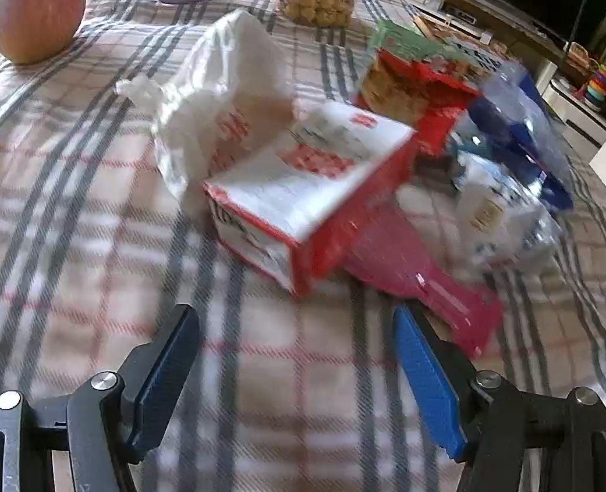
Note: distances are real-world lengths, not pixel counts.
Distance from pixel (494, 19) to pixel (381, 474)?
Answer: approx. 1775 mm
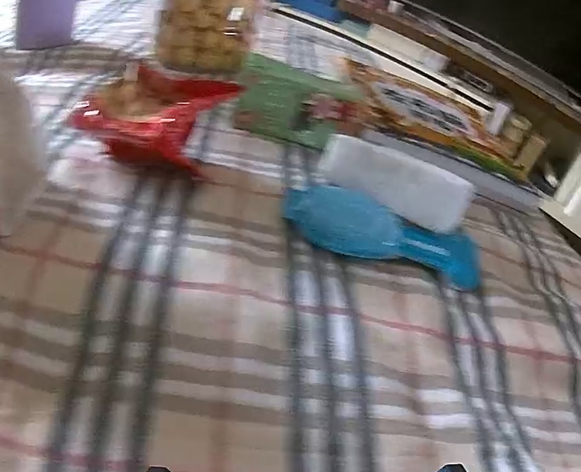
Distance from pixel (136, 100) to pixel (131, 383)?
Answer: approx. 159 mm
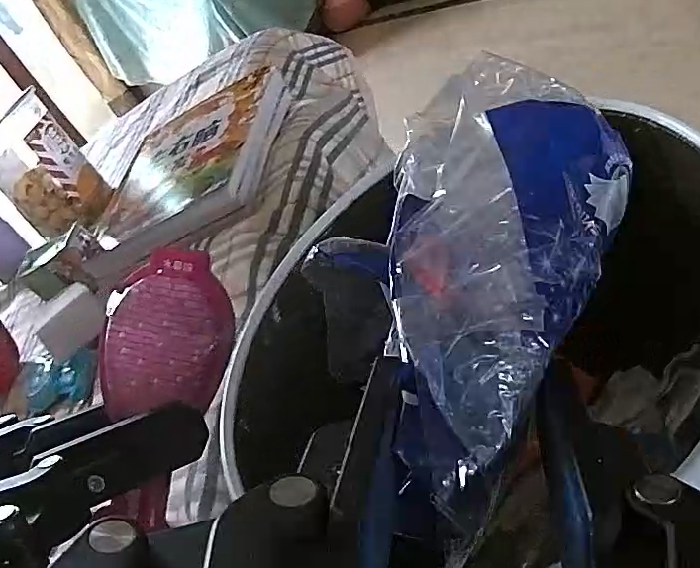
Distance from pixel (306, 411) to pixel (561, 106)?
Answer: approx. 167 mm
